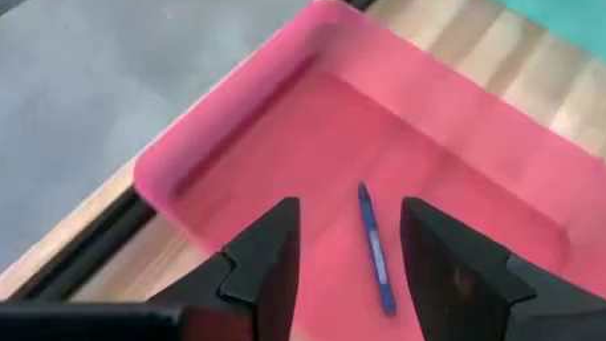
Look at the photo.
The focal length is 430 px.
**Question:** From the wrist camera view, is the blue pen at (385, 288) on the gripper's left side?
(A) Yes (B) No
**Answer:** B

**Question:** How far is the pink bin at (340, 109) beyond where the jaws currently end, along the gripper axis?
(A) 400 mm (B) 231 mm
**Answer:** B

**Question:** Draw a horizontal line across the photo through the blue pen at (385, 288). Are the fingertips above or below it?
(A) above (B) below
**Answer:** A

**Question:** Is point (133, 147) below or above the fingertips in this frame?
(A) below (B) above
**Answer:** B

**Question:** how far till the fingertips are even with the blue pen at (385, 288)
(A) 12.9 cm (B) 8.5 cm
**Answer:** A

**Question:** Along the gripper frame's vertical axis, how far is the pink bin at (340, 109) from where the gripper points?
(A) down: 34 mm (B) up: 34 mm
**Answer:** A

